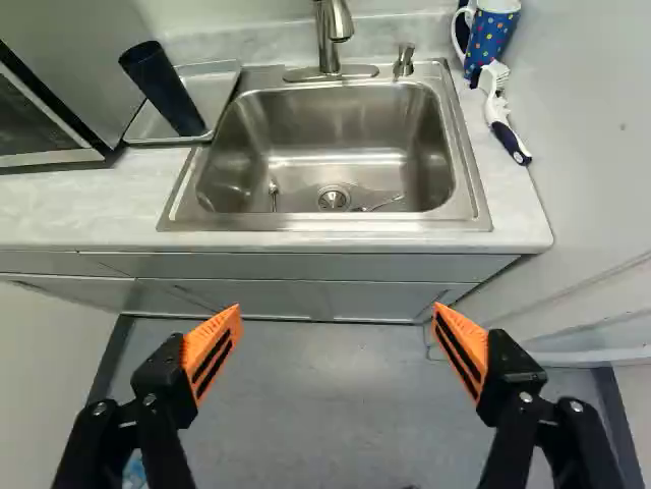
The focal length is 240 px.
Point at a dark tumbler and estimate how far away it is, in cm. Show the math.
Pixel: (145, 63)
Edge pixels: (149, 100), (180, 82)
Apparent span = √((180 - 149)² + (100 - 82)²) = 36 px
True span ≈ 7.3 cm
Depth = focal length · true span / apparent span = 240 · 7.3 / 36 = 48.7 cm
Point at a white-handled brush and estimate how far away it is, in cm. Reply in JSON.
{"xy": [493, 76], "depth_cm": 53.7}
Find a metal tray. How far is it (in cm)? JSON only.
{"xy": [209, 82], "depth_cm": 70.0}
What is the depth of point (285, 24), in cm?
63.3
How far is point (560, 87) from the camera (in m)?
0.389
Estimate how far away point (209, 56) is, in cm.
70.0
